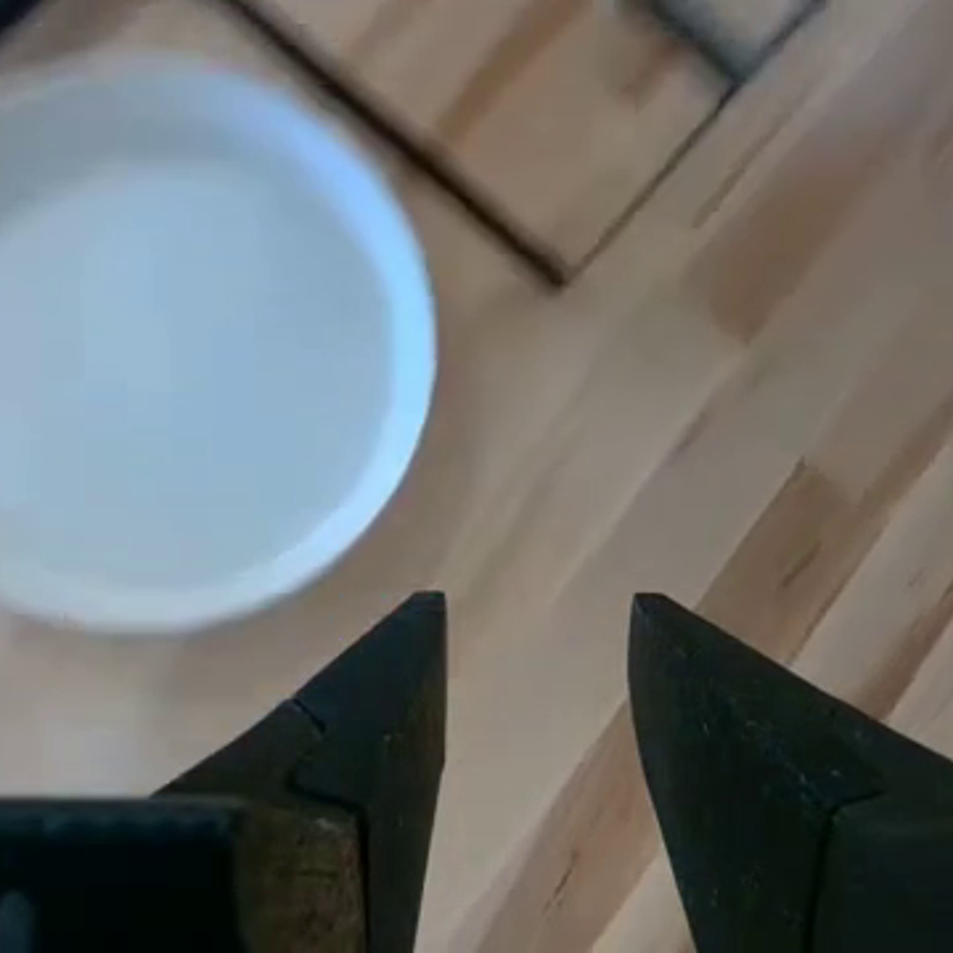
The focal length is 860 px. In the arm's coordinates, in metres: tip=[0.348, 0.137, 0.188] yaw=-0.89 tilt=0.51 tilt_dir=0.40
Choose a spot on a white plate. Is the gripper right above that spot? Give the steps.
White plate: at (136, 332)
Going straight down, the gripper lands at: (417, 617)
Error right in the picture ≈ -0.099 m
Error up in the picture ≈ 0.099 m
Picture right, in the arm's axes = (cos(yaw), sin(yaw)) = (cos(-0.89), sin(-0.89)) = (0.629, -0.777)
Picture up, in the arm's axes = (-sin(yaw), cos(yaw)) = (0.777, 0.629)
Move = error right · picture right + error up · picture up = -0.099 · (0.629, -0.777) + 0.099 · (0.777, 0.629) = (0.015, 0.139) m
Goal = tip + move = (0.348, 0.137) + (0.015, 0.139) = (0.363, 0.276) m
Distance to move = √(0.015² + 0.139²) = 0.140 m
Lined up (within 0.02 m)? 0.140 ≥ 0.02, so no
